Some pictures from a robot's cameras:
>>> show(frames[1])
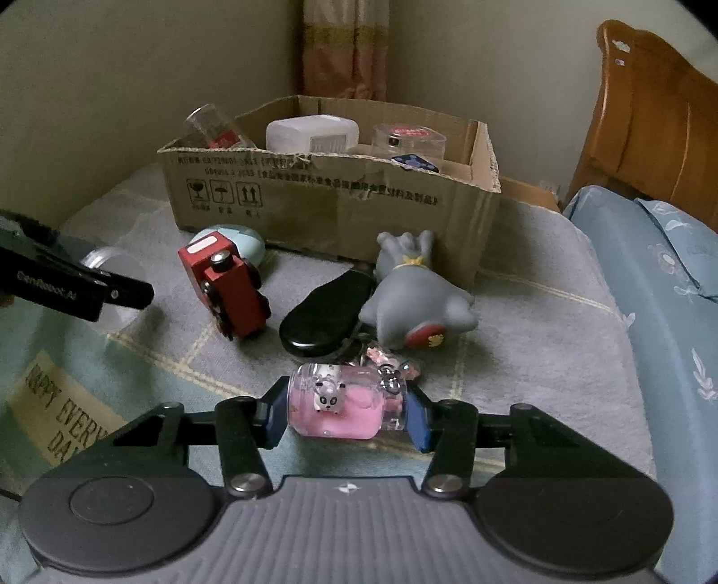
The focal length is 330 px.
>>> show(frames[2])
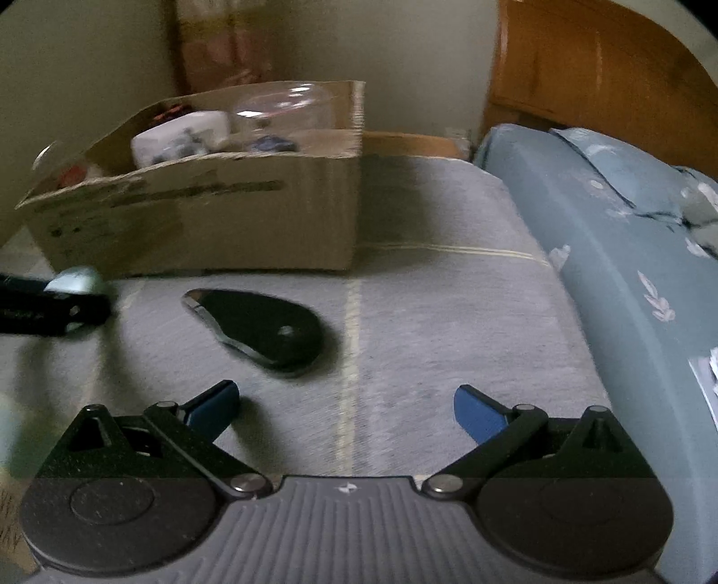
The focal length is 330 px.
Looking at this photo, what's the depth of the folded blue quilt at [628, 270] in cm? Approximately 39.8 cm.
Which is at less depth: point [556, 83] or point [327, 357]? Point [327, 357].
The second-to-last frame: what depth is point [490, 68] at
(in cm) Approximately 81.8 cm.
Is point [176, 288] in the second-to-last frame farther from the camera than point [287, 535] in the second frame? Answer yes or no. Yes.
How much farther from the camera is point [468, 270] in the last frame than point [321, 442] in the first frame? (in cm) 5.7 cm.
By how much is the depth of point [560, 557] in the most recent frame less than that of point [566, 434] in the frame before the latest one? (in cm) 3.8 cm.
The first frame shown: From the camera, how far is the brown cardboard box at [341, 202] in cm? Approximately 20.4 cm.
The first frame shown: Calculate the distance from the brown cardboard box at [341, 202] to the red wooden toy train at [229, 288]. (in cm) Approximately 9.0 cm.
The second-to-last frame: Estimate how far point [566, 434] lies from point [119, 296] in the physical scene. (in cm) Approximately 20.6 cm.
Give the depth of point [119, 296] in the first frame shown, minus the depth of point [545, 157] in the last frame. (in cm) -50.5 cm.
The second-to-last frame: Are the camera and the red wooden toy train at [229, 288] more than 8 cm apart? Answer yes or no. Yes.
